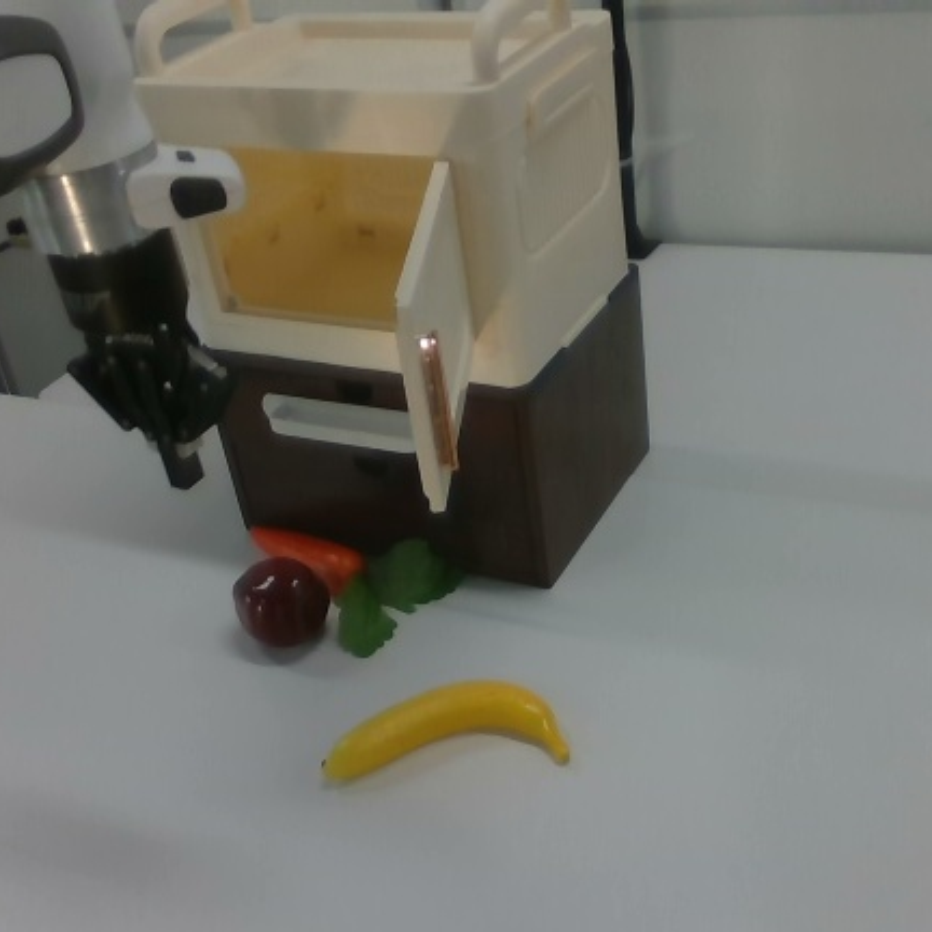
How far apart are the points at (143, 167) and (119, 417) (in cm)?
18.4
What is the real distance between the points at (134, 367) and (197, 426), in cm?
5.3
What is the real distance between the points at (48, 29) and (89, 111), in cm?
5.0
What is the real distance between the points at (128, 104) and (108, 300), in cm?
11.4
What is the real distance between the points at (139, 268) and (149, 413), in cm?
10.5
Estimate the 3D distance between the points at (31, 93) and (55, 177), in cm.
7.2
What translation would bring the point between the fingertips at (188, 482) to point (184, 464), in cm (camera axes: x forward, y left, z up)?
-1.9, -0.1, 1.1
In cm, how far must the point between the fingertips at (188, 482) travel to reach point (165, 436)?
4.6
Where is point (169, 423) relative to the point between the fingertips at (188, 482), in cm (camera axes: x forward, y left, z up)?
-4.4, 0.3, 3.7
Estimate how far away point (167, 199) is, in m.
0.77
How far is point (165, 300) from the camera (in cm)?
80.1
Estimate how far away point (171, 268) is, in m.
0.80
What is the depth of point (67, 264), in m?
0.79
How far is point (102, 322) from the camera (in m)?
0.79
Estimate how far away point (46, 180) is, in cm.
73.9
